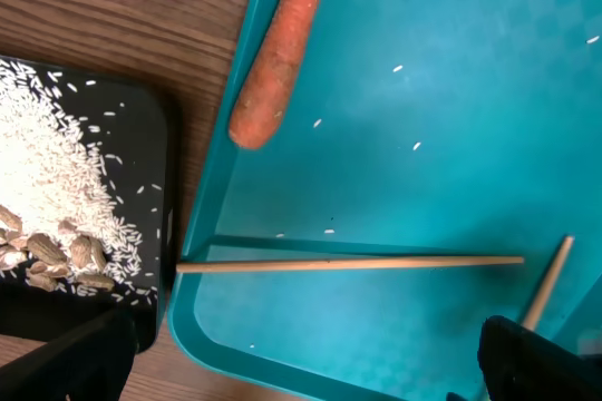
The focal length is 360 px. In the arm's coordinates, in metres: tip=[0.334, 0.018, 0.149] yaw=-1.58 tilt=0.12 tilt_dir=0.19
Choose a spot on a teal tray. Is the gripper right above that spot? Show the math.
Teal tray: at (526, 105)
Spot straight below the gripper: (313, 176)
Offset right in the image ≈ 0.130 m
Offset up in the image ≈ 0.048 m
Image right, in the arm's axes = (cos(yaw), sin(yaw)) = (cos(-1.58), sin(-1.58)) = (-0.009, -1.000)
Image up, in the arm's axes = (-sin(yaw), cos(yaw)) = (1.000, -0.009)
Move = offset right × image right + offset up × image up = 0.130 × (-0.009, -1.000) + 0.048 × (1.000, -0.009) = (0.047, -0.130) m
Goal = tip + move = (0.334, 0.018) + (0.047, -0.130) = (0.381, -0.112) m
Distance to move = √(0.047² + (-0.130)²) = 0.138 m
Lined up (within 0.02 m)? 0.138 ≥ 0.02, so no
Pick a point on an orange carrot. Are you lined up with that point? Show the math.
Orange carrot: at (261, 105)
Spot straight below the gripper: (313, 176)
Offset right in the image ≈ -0.028 m
Offset up in the image ≈ 0.048 m
Image right, in the arm's axes = (cos(yaw), sin(yaw)) = (cos(-1.58), sin(-1.58)) = (-0.009, -1.000)
Image up, in the arm's axes = (-sin(yaw), cos(yaw)) = (1.000, -0.009)
Move = offset right × image right + offset up × image up = -0.028 × (-0.009, -1.000) + 0.048 × (1.000, -0.009) = (0.048, 0.028) m
Goal = tip + move = (0.334, 0.018) + (0.048, 0.028) = (0.382, 0.046) m
Distance to move = √(0.048² + 0.028²) = 0.056 m
Lined up (within 0.02 m)? 0.056 ≥ 0.02, so no
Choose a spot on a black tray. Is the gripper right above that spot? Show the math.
Black tray: at (1, 306)
Spot straight below the gripper: (313, 176)
Offset right in the image ≈ -0.229 m
Offset up in the image ≈ -0.101 m
Image right, in the arm's axes = (cos(yaw), sin(yaw)) = (cos(-1.58), sin(-1.58)) = (-0.009, -1.000)
Image up, in the arm's axes = (-sin(yaw), cos(yaw)) = (1.000, -0.009)
Move = offset right × image right + offset up × image up = -0.229 × (-0.009, -1.000) + (-0.101) × (1.000, -0.009) = (-0.099, 0.230) m
Goal = tip + move = (0.334, 0.018) + (-0.099, 0.230) = (0.235, 0.248) m
Distance to move = √((-0.099)² + 0.230²) = 0.250 m
Lined up (within 0.02 m)? 0.250 ≥ 0.02, so no
